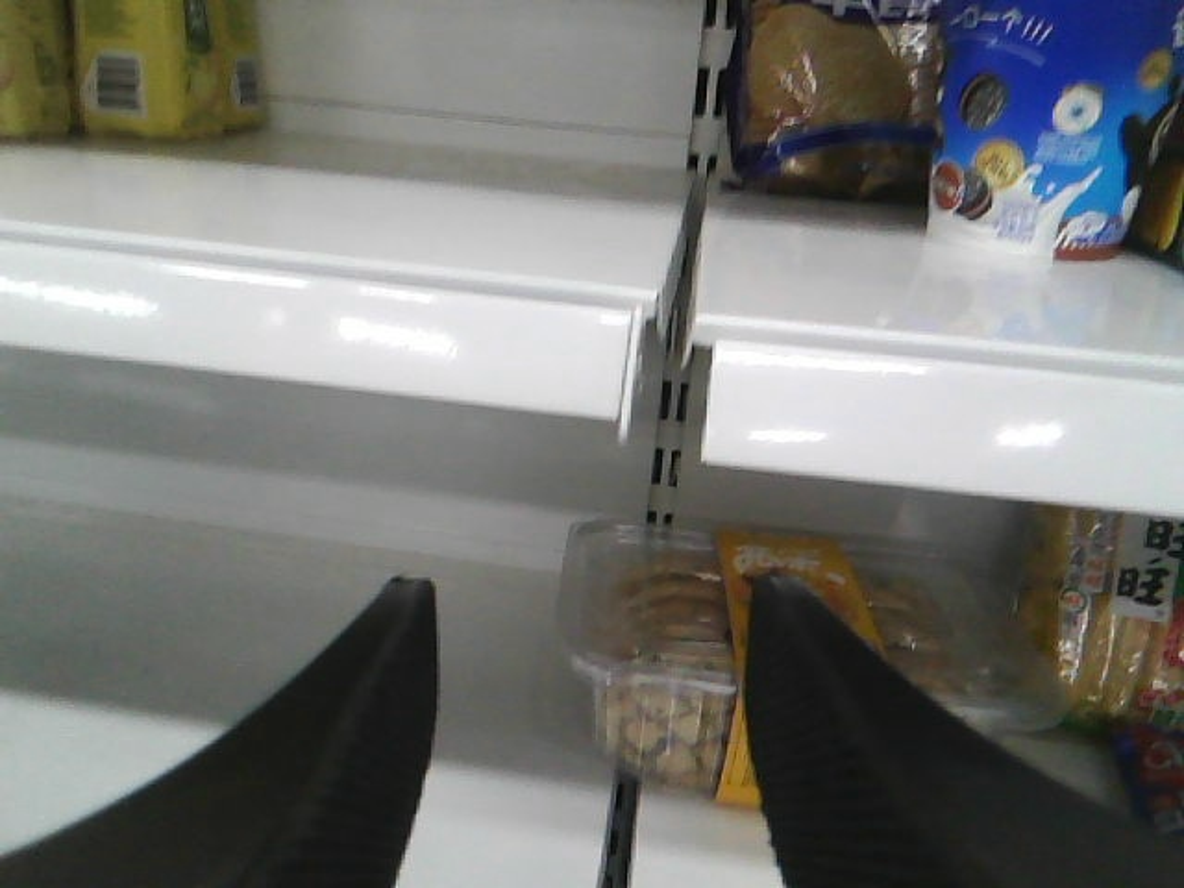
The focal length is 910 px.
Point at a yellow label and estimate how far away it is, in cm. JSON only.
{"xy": [150, 56], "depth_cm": 45.1}
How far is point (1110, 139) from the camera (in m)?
0.30
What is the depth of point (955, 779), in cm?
7.2
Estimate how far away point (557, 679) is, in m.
0.56
